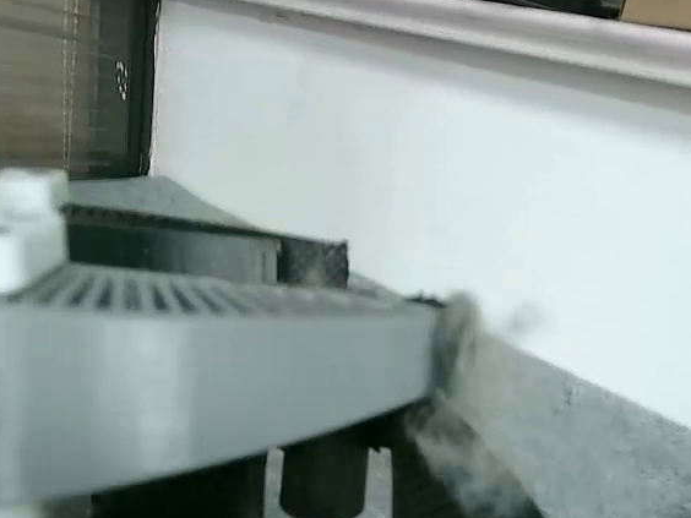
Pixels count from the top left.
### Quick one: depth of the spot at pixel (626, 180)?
41.0 cm

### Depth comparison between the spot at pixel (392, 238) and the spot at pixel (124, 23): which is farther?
the spot at pixel (124, 23)

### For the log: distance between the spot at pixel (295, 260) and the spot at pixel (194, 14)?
61.6 cm

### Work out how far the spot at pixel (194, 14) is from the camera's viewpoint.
64.6 cm

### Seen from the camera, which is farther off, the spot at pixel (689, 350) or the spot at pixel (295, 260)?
the spot at pixel (689, 350)

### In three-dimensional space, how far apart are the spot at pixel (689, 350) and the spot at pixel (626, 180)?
13.4 cm

